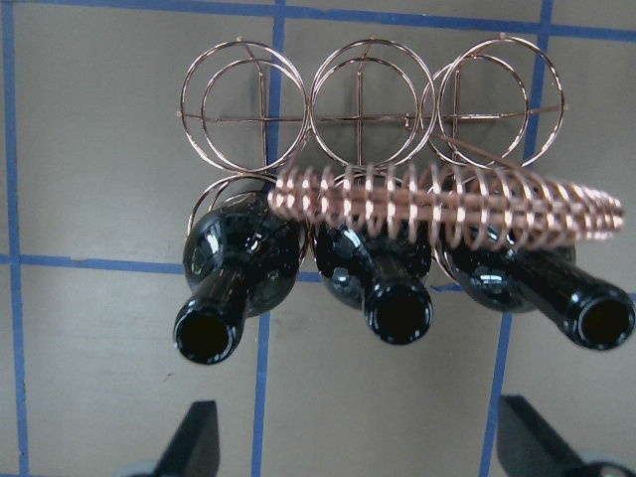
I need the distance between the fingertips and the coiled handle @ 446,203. 77 mm
